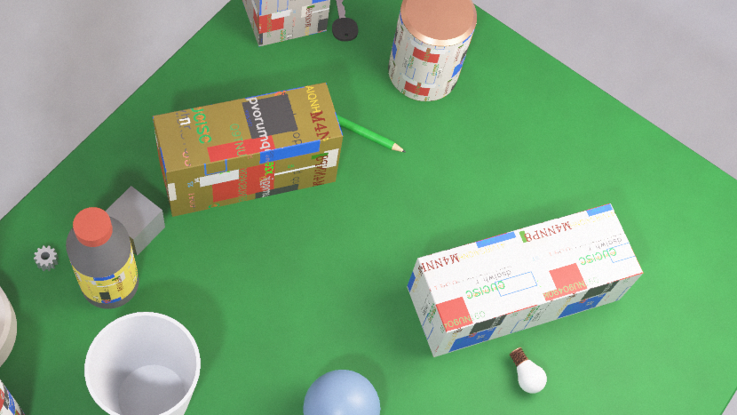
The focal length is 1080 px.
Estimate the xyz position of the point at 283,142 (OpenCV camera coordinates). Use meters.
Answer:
(-0.076, -0.058, 0.972)

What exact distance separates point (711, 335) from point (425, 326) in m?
0.28

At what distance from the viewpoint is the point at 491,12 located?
7.039 feet

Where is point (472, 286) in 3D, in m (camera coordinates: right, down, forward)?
(0.092, 0.070, 0.955)

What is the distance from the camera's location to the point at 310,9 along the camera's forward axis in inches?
43.06

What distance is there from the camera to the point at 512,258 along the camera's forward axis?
3.185ft

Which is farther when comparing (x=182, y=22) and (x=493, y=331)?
(x=182, y=22)

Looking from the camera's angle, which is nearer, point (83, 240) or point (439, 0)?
point (83, 240)

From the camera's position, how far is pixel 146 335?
91.7cm

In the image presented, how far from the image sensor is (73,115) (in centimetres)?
195.2

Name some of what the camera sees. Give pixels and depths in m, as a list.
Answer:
- bottle (102, 259): 0.899 m
- box (248, 147): 0.966 m
- key (344, 24): 1.142 m
- block (138, 218): 0.986 m

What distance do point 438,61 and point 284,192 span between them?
0.642ft

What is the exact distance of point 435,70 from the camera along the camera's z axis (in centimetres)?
105.8

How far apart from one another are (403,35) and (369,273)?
0.23 m

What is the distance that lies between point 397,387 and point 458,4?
1.206 ft

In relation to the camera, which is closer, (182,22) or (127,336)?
(127,336)

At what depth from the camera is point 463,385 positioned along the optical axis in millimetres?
990

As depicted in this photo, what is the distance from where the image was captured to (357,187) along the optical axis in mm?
1066
